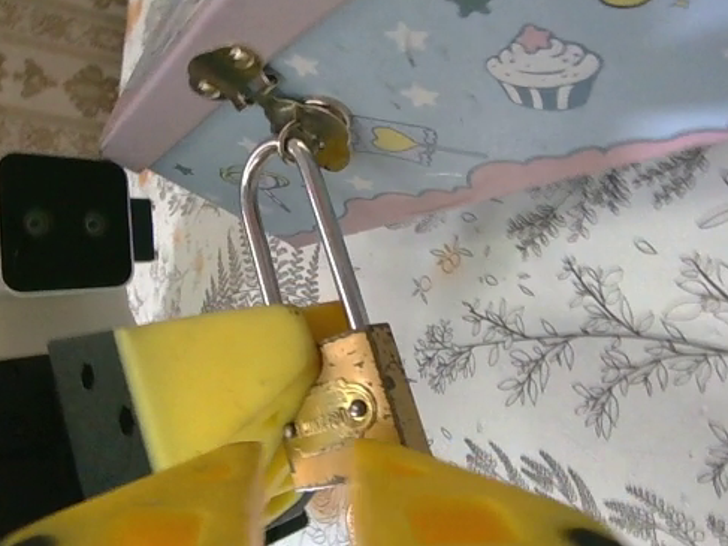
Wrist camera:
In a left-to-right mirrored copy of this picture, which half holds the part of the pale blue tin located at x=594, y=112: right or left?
Left
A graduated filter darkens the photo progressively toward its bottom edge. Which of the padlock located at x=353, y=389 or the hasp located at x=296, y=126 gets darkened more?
The padlock
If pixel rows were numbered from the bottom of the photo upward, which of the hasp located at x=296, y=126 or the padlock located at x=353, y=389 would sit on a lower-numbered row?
The padlock
